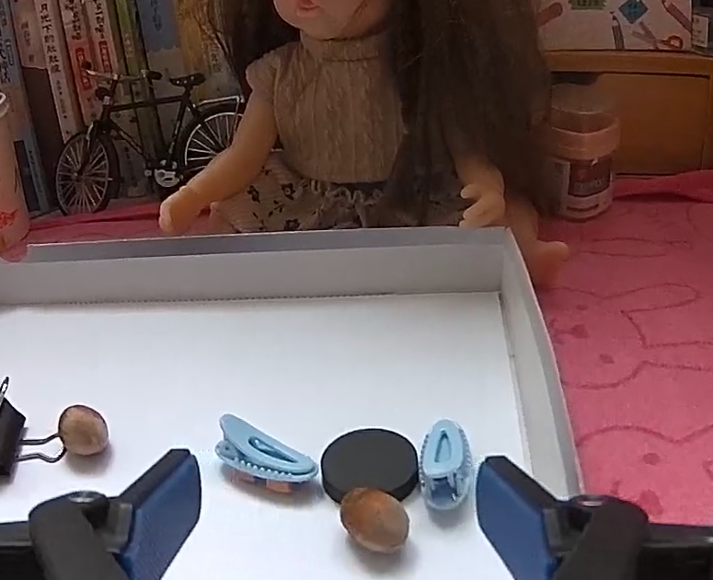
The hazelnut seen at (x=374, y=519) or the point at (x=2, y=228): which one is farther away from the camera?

The point at (x=2, y=228).

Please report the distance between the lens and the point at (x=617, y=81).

Approx. 40.3 cm.

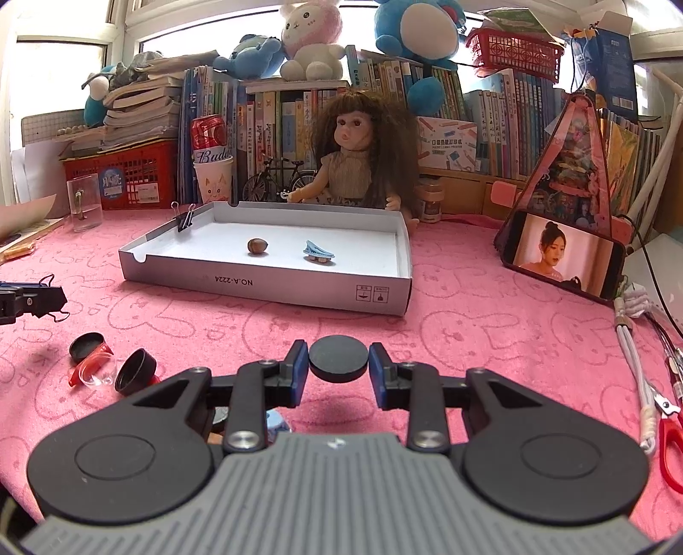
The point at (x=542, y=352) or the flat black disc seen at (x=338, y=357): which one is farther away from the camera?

The point at (x=542, y=352).

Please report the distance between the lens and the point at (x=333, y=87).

Approx. 53.1 cm.

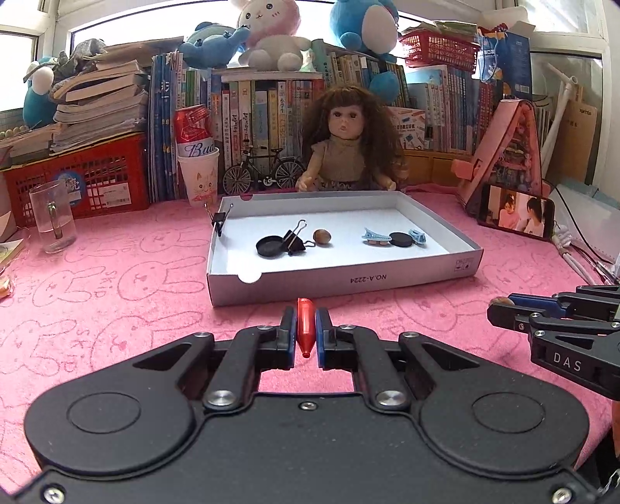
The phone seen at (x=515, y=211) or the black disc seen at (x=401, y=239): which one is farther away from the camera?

The phone.

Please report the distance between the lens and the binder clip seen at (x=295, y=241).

Approx. 34.3 cm.

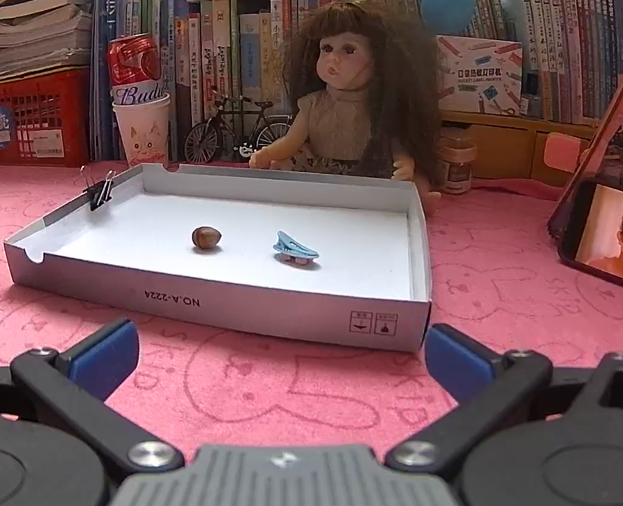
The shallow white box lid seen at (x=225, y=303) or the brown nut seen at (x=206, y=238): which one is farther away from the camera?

The brown nut.

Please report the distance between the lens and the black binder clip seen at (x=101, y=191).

Approx. 39.8 cm.

